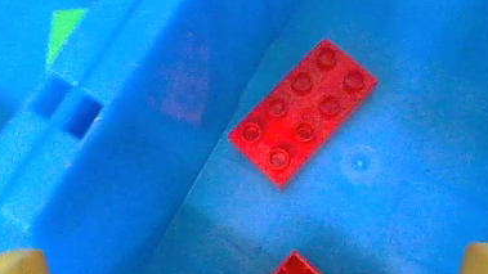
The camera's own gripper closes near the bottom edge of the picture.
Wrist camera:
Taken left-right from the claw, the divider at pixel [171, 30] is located 0.02 m to the left.
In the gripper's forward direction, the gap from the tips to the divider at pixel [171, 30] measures 0.07 m.
